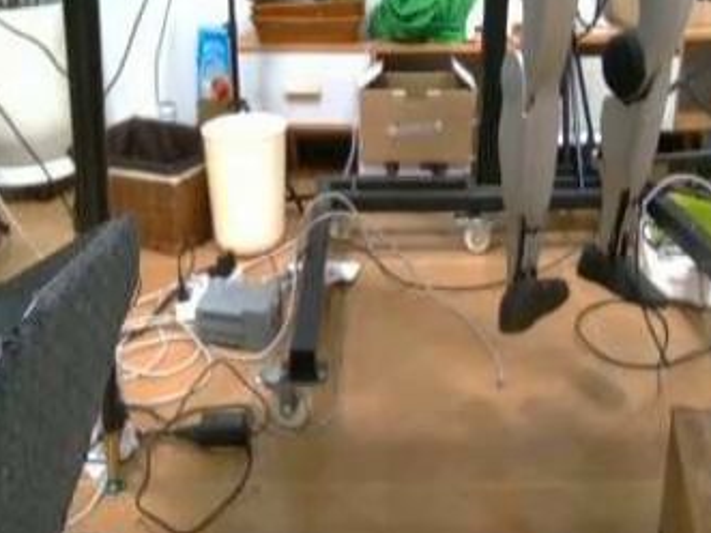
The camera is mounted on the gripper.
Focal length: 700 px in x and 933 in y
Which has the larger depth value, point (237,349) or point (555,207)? point (555,207)
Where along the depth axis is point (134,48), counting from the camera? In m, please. 2.65 meters
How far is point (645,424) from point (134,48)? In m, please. 2.09 meters
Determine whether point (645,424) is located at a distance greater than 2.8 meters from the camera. no
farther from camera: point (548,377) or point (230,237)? point (230,237)
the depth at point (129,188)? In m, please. 2.01 meters
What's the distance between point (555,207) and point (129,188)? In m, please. 1.24 meters
